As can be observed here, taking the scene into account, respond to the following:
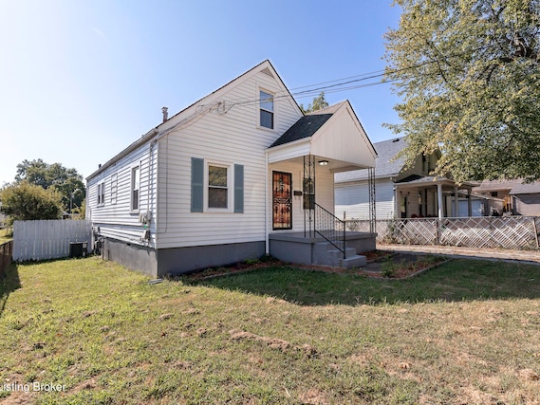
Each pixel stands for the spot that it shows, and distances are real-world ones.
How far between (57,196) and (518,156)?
2889cm

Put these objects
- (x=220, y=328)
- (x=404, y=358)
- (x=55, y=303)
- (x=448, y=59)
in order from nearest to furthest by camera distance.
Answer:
(x=404, y=358) < (x=220, y=328) < (x=55, y=303) < (x=448, y=59)

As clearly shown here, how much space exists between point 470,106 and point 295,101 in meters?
5.56

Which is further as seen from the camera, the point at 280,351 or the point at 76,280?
the point at 76,280

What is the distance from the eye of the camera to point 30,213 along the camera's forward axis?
20404 mm

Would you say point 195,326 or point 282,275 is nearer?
point 195,326

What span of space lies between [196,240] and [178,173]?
73.3 inches

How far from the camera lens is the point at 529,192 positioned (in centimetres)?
2573

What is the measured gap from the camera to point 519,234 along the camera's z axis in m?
11.4

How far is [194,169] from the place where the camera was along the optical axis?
24.6 ft

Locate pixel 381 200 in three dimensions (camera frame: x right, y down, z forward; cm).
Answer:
(663, -11, 1693)

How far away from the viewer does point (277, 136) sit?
9.50 metres

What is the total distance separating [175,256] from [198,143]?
309 centimetres

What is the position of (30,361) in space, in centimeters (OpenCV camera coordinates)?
(-258, 172, 293)

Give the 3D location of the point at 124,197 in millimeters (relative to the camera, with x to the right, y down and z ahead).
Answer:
(-4915, -160, 9278)

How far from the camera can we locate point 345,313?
426 centimetres

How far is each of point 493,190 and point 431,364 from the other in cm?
3517

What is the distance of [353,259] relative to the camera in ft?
25.6

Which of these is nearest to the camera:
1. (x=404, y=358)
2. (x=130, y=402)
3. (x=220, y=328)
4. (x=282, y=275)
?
(x=130, y=402)

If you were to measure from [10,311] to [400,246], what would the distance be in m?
13.8

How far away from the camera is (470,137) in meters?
9.52

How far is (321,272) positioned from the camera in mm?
7050
